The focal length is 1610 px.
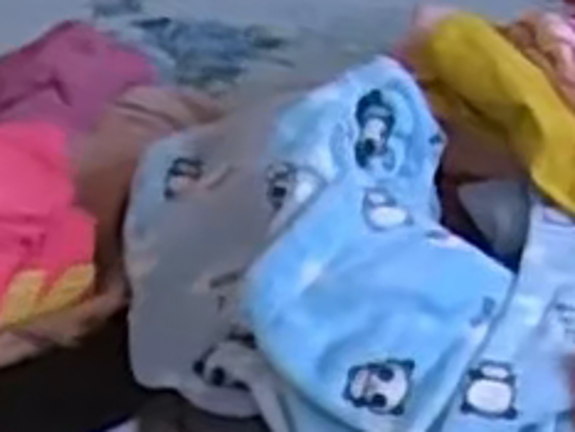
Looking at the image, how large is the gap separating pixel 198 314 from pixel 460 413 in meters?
0.22

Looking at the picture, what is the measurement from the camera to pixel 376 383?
1090mm

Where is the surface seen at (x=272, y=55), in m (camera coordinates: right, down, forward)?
(-0.015, -0.167, 1.688)

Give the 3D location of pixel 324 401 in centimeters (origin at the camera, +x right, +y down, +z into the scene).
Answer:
(2.5, 12.4, 108.1)

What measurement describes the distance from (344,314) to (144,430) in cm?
20.5

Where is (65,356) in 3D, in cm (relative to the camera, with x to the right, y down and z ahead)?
(-16.4, 10.4, 120.2)

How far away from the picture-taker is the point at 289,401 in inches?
42.98

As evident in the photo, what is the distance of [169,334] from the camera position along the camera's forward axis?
1184mm

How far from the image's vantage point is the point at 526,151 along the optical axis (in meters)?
1.36

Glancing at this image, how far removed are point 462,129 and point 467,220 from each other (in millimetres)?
84

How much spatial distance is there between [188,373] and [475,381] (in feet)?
0.69

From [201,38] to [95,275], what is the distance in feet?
1.89

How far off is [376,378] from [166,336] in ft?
0.58

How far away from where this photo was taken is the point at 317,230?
1.11 meters

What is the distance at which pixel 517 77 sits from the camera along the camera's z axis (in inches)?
54.11

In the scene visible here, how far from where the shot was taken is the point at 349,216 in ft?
3.69

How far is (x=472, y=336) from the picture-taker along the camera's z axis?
112.1 cm

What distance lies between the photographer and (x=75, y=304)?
121.2 cm
